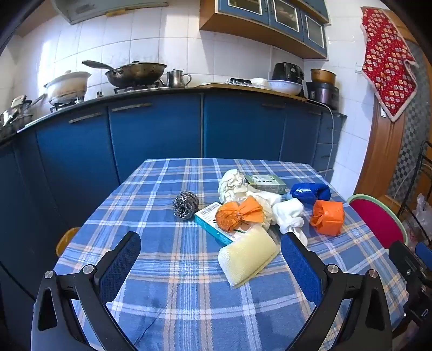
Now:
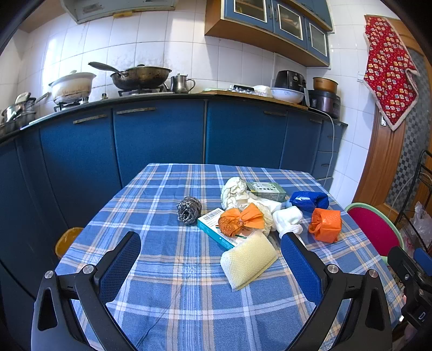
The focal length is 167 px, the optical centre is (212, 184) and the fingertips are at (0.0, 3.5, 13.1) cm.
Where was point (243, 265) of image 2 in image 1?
[242, 262]
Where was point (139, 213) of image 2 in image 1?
[136, 210]
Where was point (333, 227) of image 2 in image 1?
[335, 219]
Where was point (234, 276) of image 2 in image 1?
[233, 274]
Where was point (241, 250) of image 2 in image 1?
[240, 246]
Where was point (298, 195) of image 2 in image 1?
[298, 187]
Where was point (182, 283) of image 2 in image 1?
[178, 282]
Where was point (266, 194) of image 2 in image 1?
[266, 187]
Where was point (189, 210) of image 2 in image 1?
[185, 205]
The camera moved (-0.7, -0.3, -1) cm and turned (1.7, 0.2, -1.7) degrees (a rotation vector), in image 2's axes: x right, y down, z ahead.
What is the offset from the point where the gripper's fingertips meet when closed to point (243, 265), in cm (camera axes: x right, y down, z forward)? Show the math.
Same point in image 1: (242, 262)
Lens distortion: too large to triangulate
Depth by eye ≈ 18.5 cm
Right of the camera ≈ 3.9 cm
Down from the camera ≈ 10.0 cm
From the fingertips = (right, down, depth) - fingertips = (3.9, 10.0, 18.5) - (0.0, 3.5, 13.1) = (3.9, 6.5, 5.4) cm
Between the fingers? no
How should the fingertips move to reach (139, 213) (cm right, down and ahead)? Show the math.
Same point in image 1: (136, 210)
Lens distortion: small
Without the rotation = (136, 210) rotated by (-1.7, -0.2, 1.7) degrees = (134, 213)
Shift in x = 134 - 139 = -5 px, too small to triangulate
Depth by eye ≈ 30.5 cm
Right of the camera ≈ -14.3 cm
Down from the camera ≈ 5.7 cm
From the fingertips = (right, down, depth) - fingertips = (-14.3, 5.7, 30.5) - (0.0, 3.5, 13.1) = (-14.3, 2.2, 17.4) cm
Between the fingers? no
